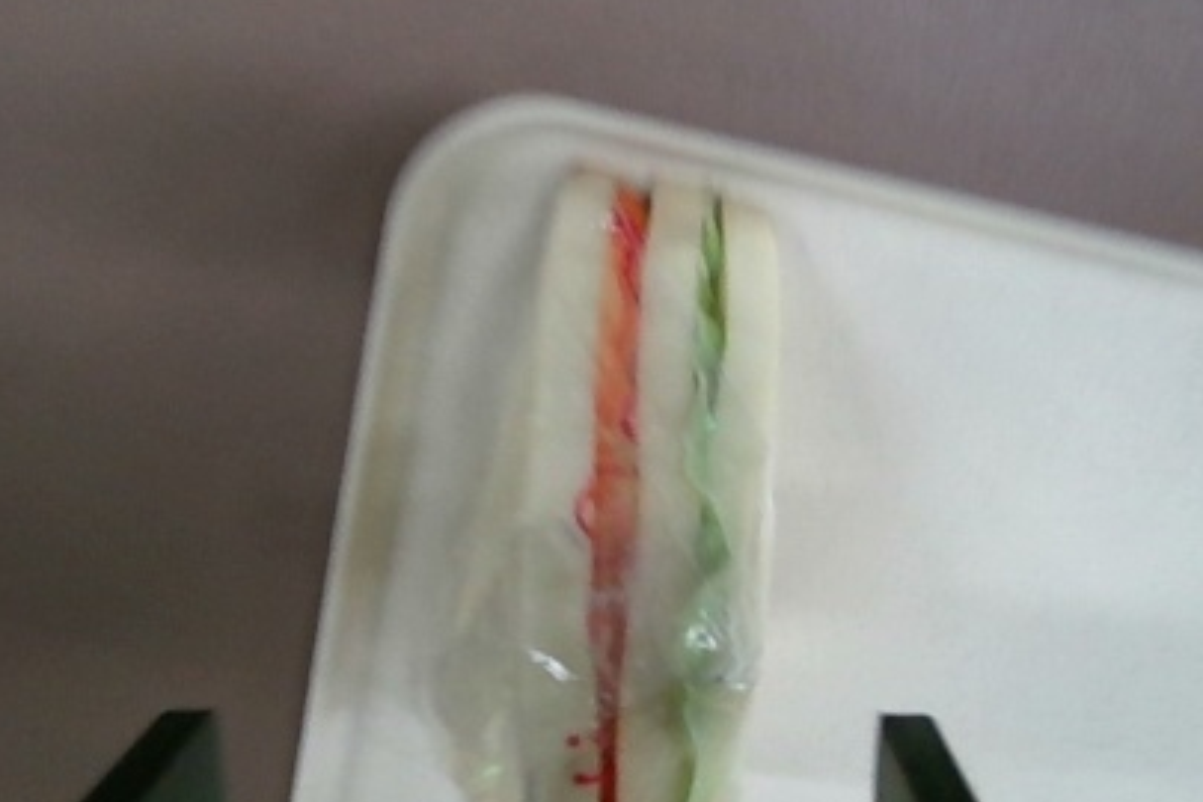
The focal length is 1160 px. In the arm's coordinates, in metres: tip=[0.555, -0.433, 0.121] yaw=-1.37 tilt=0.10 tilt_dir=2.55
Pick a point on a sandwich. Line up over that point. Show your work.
Sandwich: at (637, 574)
Spot straight below the gripper: (590, 603)
Error right in the image: about 0.008 m
Error up in the image: about 0.004 m
Image right, in the arm's axes = (cos(yaw), sin(yaw)) = (cos(-1.37), sin(-1.37)) = (0.199, -0.980)
Image up, in the arm's axes = (-sin(yaw), cos(yaw)) = (0.980, 0.199)
Move = error right * image right + error up * image up = 0.008 * (0.199, -0.980) + 0.004 * (0.980, 0.199) = (0.006, -0.007) m
New position = tip + move = (0.555, -0.433) + (0.006, -0.007) = (0.561, -0.440) m
Length of the move = sqrt(0.006^2 + (-0.007)^2) = 0.009 m
Lined up before moving (within 0.02 m)? 0.009 < 0.02, so yes
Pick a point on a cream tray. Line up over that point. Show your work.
Cream tray: at (1174, 616)
Spot straight below the gripper: (590, 603)
Error right in the image: about 0.133 m
Error up in the image: about -0.037 m
Image right, in the arm's axes = (cos(yaw), sin(yaw)) = (cos(-1.37), sin(-1.37)) = (0.199, -0.980)
Image up, in the arm's axes = (-sin(yaw), cos(yaw)) = (0.980, 0.199)
Move = error right * image right + error up * image up = 0.133 * (0.199, -0.980) + (-0.037) * (0.980, 0.199) = (-0.010, -0.138) m
New position = tip + move = (0.555, -0.433) + (-0.010, -0.138) = (0.545, -0.571) m
Length of the move = sqrt((-0.010)^2 + (-0.138)^2) = 0.138 m
Lined up before moving (within 0.02 m)? 0.138 >= 0.02, so no
